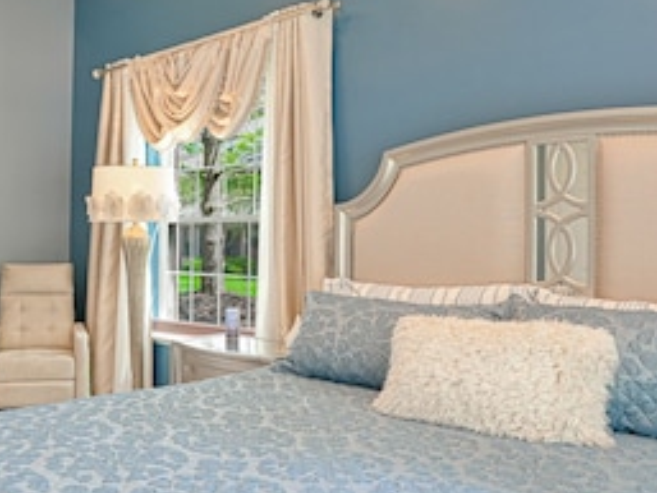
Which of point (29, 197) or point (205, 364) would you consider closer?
point (205, 364)

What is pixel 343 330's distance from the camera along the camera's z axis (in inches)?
108

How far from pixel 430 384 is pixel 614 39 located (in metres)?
1.63

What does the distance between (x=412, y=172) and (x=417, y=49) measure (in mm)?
586

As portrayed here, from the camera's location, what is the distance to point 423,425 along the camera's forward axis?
7.21ft

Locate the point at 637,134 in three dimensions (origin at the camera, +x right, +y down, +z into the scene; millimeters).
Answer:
(1066, -401, 2863)

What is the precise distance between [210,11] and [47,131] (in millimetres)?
1517

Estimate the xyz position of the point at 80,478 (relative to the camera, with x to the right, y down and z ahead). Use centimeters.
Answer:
(-52, 48, 152)

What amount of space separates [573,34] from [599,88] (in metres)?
0.24

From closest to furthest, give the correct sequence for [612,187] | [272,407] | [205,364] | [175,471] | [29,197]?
1. [175,471]
2. [272,407]
3. [612,187]
4. [205,364]
5. [29,197]

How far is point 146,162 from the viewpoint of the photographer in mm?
4548

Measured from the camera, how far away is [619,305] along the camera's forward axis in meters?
2.58

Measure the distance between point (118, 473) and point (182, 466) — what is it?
0.49 feet

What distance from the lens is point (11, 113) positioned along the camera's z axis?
4666 millimetres

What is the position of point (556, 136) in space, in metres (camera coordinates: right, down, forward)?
(0.83, -0.42, 3.00)

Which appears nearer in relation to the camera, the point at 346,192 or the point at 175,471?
the point at 175,471

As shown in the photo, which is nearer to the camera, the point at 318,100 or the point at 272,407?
the point at 272,407

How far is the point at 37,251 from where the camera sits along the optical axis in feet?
15.9

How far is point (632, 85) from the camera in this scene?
3019 millimetres

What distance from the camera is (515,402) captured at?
2.14m

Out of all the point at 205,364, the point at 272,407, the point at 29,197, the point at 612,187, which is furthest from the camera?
the point at 29,197

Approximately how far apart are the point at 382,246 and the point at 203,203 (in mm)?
1443

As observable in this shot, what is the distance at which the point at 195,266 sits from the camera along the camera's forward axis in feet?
14.7
